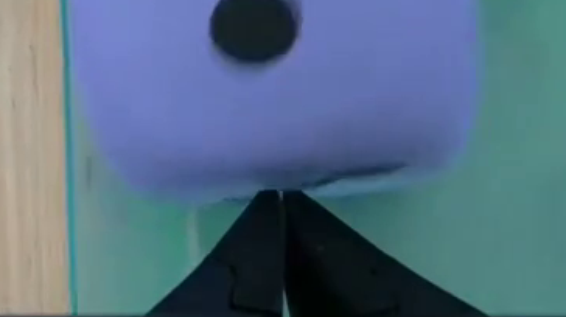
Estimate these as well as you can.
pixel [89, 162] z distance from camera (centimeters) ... 17.6
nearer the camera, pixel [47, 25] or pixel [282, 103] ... pixel [282, 103]
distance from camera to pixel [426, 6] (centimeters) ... 9.3
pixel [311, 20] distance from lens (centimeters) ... 9.0
